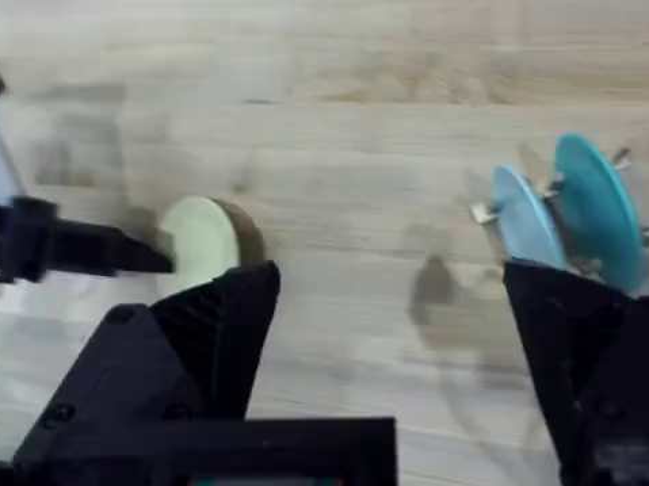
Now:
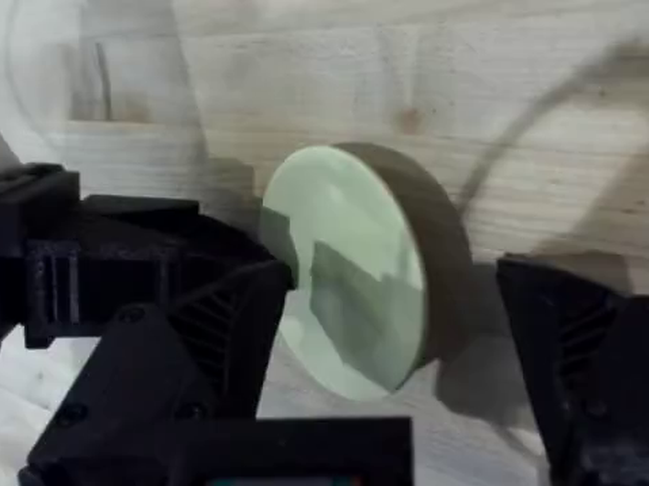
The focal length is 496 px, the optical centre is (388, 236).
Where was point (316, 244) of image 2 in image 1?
[188, 246]
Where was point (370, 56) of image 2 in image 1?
[223, 160]
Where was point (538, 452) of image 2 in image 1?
[294, 346]
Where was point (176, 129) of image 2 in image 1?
[110, 191]
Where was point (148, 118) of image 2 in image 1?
[91, 184]
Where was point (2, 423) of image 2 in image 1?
out of view
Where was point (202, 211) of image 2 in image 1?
[122, 233]
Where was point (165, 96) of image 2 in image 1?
[106, 173]
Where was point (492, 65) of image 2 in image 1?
[276, 167]
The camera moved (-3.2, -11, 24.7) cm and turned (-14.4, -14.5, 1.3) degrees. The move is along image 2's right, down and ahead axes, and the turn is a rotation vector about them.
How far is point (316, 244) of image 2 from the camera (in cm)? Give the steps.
In image 1: (188, 246)
Lens distortion: small
Corrected for the turn = (188, 246) rotated by (14.4, 14.5, -1.3) degrees = (319, 125)
Parallax in y = 125 − 244 = -119 px
Pixels from centre = 125 − 236 = -111 px
Depth = (focal length × move down − pixels from centre × move ahead) ÷ parallax = (496 × (-11) − (-111) × 24.7) ÷ (-119) = (-5456 − (-2741.7)) ÷ (-119) = -2714.3 ÷ (-119) = 22.8 cm
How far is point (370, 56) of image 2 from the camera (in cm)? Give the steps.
In image 1: (223, 160)
Lens distortion: small
Corrected for the turn = (223, 160) rotated by (14.4, 14.5, -1.3) degrees = (345, 34)
Parallax in x = 345 − 370 = -25 px
Pixels from centre = 345 − 388 = -43 px
Depth = (focal length × move right − pixels from centre × move ahead) ÷ parallax = (496 × (-3.2) − (-43) × 24.7) ÷ (-25) = (-1587.2 − (-1062.1)) ÷ (-25) = -525.1 ÷ (-25) = 21.0 cm
